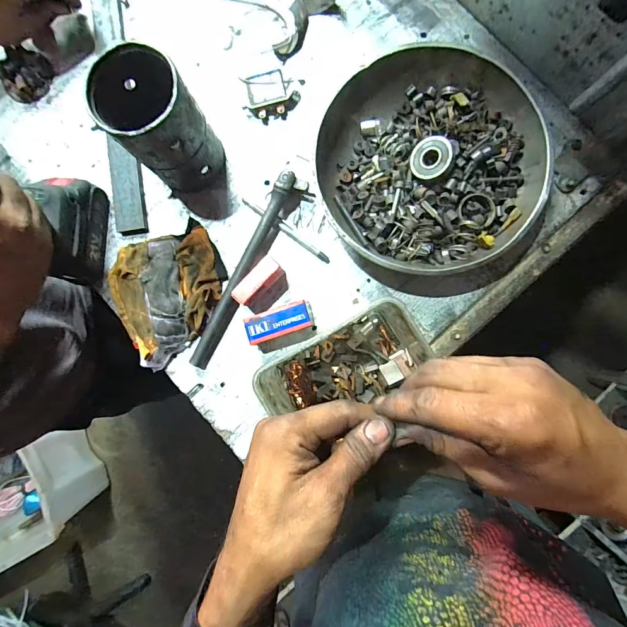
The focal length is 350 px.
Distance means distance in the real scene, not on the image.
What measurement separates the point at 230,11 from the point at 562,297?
1445 mm

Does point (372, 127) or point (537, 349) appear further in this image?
point (537, 349)

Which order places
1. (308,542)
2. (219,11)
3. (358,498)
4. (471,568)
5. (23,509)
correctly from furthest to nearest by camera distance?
(23,509), (219,11), (358,498), (471,568), (308,542)

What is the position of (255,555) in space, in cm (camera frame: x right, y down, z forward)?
(-3.3, 13.7, 19.9)

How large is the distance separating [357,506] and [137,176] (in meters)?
0.48

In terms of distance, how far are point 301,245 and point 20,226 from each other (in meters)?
0.28

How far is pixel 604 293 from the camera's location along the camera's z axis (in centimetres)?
127.9

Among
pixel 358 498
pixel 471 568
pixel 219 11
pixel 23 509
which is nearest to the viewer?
pixel 471 568

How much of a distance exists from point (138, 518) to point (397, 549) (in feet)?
5.12

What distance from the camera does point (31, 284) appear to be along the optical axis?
1.135 feet

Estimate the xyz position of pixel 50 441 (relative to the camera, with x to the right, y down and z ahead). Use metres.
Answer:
(-0.843, 0.410, 1.126)

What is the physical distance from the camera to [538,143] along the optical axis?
0.38m

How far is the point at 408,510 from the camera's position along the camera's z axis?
13.89 inches

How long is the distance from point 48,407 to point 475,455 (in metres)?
0.59

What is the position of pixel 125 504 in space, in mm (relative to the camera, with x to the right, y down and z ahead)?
(-769, 780, 1434)

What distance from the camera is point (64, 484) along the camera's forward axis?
1134mm

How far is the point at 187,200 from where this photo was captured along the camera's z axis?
0.45m

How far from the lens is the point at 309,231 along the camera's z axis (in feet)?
1.42

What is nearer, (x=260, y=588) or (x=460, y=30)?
(x=260, y=588)

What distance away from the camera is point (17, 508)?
1.31 meters

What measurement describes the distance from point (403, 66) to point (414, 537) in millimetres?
496

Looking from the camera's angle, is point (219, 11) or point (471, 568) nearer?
point (471, 568)

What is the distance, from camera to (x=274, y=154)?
0.45 meters
